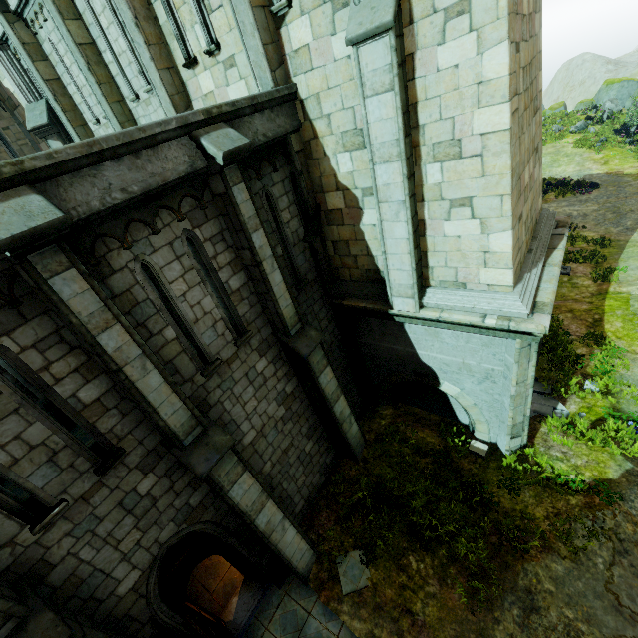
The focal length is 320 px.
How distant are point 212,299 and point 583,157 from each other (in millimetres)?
32519

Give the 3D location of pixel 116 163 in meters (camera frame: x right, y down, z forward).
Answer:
(-2.93, -2.24, 4.60)

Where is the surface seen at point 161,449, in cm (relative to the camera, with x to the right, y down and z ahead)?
(-294, 244, 598)

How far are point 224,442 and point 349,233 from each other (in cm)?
566

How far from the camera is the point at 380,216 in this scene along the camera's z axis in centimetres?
693

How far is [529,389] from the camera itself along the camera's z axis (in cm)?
777

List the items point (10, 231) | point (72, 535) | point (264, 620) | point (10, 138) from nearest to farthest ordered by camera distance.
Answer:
point (10, 231) → point (72, 535) → point (264, 620) → point (10, 138)

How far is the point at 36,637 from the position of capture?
421 centimetres

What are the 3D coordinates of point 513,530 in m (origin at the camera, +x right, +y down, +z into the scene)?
(4.71, 5.12, 7.70)

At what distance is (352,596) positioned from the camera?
7789mm

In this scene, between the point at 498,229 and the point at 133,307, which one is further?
the point at 498,229

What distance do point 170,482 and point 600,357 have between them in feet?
43.8

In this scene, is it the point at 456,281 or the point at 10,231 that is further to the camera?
the point at 456,281

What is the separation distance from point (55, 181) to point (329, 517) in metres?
9.80

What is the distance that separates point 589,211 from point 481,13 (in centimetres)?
2046

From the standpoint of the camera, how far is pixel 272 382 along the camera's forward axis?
8.03m

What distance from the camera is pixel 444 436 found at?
9.71 meters

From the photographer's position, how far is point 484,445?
9.39 metres

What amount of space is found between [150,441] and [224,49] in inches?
343

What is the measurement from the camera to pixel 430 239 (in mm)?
7082

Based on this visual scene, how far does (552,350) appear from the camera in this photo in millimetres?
11133

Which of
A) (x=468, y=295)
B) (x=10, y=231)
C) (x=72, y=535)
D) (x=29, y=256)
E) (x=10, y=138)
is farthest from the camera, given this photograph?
(x=10, y=138)

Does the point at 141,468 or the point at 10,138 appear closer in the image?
the point at 141,468
